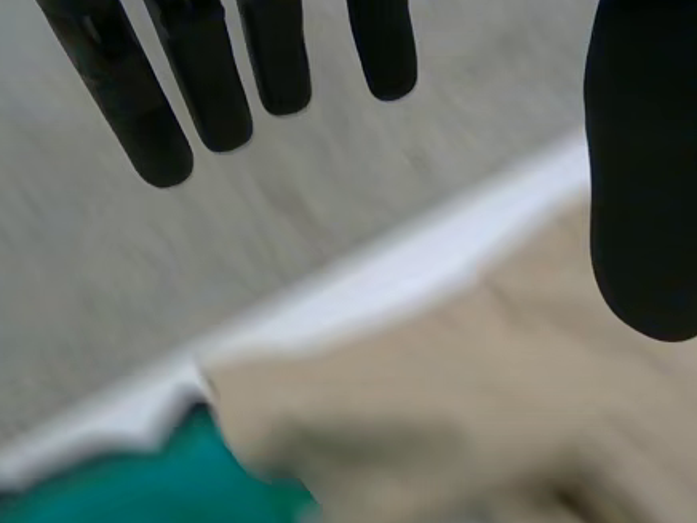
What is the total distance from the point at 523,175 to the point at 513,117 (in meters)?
0.104

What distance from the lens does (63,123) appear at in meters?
0.632

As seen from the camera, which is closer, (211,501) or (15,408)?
(211,501)

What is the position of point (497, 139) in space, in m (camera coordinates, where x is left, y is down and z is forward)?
(-0.205, -0.166, 0.847)

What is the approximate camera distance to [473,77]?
0.815m

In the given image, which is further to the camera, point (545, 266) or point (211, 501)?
point (545, 266)

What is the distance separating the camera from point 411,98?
0.782m

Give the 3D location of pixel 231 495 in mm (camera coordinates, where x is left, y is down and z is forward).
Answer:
(63, 126, 343)

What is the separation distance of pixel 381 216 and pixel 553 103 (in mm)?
312

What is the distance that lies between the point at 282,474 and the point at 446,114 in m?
0.569

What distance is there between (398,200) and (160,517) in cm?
54.4

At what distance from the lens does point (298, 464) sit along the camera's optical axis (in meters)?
0.365

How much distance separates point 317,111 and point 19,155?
315 millimetres

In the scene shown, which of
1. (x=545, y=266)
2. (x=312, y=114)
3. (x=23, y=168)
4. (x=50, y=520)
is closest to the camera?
(x=50, y=520)

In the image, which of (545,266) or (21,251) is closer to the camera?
(545,266)

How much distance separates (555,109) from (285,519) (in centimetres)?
72.5

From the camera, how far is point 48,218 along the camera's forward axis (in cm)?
64.2

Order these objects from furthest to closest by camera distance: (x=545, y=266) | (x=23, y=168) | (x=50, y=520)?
1. (x=23, y=168)
2. (x=545, y=266)
3. (x=50, y=520)

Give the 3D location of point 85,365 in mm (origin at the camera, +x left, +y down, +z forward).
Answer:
(279, 111, 680)

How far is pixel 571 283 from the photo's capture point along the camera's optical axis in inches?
18.53

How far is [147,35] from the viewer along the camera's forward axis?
0.647 meters

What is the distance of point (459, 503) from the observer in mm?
322

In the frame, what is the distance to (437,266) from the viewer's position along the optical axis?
2.060 ft
